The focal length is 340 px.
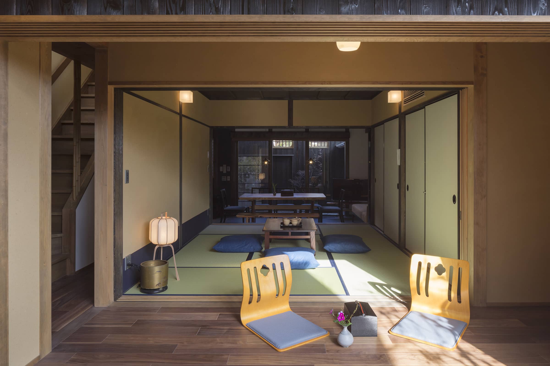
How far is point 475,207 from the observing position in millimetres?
2998

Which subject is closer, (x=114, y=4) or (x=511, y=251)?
(x=114, y=4)

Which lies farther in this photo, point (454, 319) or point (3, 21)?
point (454, 319)

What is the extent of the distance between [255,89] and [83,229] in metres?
2.78

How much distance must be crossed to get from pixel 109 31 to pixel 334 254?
387cm

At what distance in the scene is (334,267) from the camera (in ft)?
13.4

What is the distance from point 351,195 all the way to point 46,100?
24.1ft

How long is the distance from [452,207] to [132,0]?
3314mm

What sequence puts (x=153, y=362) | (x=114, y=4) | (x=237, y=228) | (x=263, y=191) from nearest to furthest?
(x=114, y=4) < (x=153, y=362) < (x=237, y=228) < (x=263, y=191)

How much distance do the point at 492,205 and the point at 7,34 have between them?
362cm

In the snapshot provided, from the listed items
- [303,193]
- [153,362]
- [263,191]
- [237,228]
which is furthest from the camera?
[263,191]

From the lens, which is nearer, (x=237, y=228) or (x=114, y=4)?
(x=114, y=4)

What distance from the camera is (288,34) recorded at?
1606 millimetres

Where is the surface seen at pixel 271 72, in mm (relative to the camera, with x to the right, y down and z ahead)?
(-30, -1011, 3111)

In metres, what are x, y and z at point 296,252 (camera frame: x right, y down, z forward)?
(0.26, 0.85, 4.16)

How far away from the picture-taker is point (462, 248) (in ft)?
10.3

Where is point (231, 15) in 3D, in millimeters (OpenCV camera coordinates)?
(-191, -736, 1498)

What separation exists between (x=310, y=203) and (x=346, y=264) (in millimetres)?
4493

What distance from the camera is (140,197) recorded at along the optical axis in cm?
369

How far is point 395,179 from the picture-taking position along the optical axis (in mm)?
5418

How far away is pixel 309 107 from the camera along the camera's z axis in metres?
6.93

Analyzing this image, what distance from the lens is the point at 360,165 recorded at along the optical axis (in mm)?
9414

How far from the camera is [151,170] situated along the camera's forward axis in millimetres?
3975
